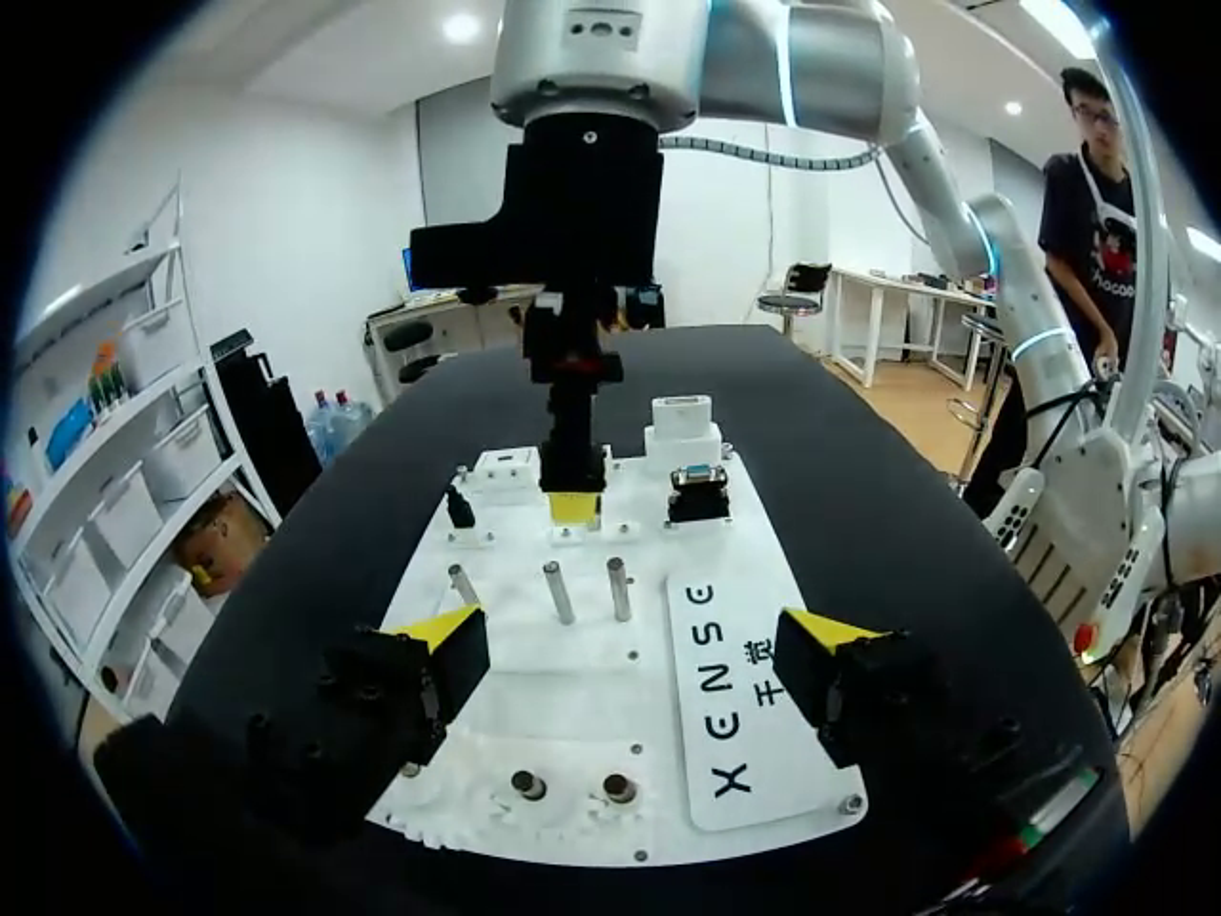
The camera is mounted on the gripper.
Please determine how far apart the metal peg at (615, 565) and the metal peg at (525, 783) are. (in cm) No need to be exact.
Around 10 cm, point to point.

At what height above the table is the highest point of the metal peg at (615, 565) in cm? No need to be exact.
Its top is 5 cm up.

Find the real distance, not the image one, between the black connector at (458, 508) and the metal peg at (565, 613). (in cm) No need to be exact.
approx 11 cm

